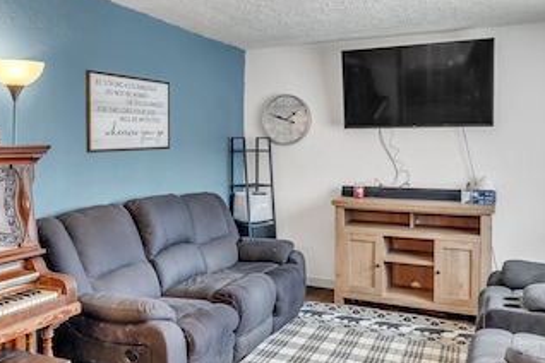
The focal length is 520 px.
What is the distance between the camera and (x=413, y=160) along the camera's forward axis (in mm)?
4756

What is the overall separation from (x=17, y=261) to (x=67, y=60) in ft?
4.45

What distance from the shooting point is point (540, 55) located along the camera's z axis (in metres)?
4.35

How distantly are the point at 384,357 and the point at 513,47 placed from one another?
2709 millimetres

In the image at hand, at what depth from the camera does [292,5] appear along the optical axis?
3563 mm

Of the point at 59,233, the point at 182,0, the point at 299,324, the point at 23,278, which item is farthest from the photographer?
the point at 299,324

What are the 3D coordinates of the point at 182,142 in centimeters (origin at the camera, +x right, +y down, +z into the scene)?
(-76, -33, 428)

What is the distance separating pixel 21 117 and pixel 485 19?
136 inches

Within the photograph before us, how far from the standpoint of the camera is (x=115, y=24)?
3.43 metres

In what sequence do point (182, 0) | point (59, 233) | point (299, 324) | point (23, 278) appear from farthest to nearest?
point (299, 324), point (182, 0), point (59, 233), point (23, 278)

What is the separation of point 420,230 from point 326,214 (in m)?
0.94

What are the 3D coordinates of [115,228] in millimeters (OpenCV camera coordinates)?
(-977, 289, 3144)

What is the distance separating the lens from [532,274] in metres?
3.54

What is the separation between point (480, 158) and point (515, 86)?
0.64 metres

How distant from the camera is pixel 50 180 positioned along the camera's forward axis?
2946 millimetres

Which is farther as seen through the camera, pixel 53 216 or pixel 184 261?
pixel 184 261

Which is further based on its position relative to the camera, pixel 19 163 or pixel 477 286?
pixel 477 286

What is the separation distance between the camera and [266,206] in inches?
197

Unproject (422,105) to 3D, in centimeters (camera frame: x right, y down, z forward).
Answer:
(125, -65, 453)

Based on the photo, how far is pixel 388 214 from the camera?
4777 mm

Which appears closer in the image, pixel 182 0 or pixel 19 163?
pixel 19 163

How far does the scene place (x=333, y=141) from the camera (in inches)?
197

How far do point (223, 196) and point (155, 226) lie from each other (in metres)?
1.58
